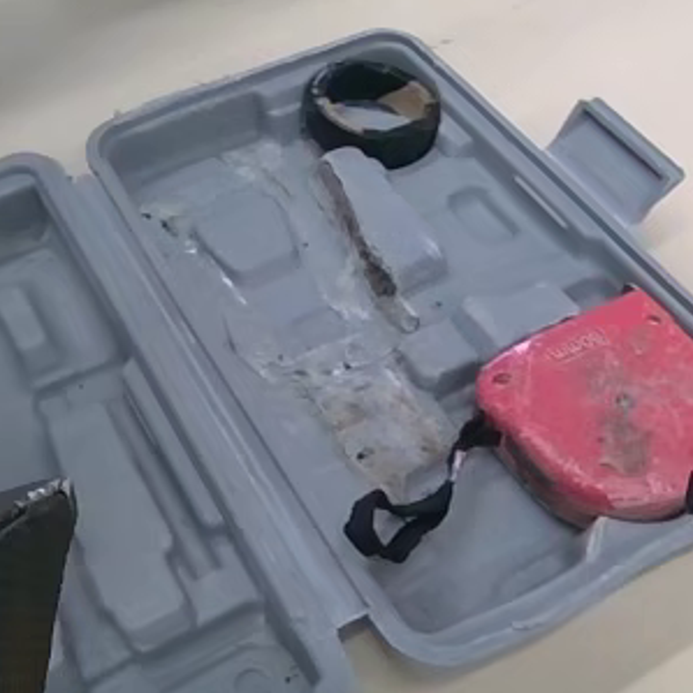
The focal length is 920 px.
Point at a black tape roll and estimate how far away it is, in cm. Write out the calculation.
Position in the image: (369, 105)
Edges: (307, 93), (436, 130)
Apparent size = √((436 − 307)² + (130 − 93)²) = 134 px
Actual size ≈ 4.3 cm
Depth = focal length × actual size ÷ apparent size = 920 × 4.3 ÷ 134 = 29.5 cm
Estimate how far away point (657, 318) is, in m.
0.24
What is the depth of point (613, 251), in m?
0.26
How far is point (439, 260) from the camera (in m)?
0.26
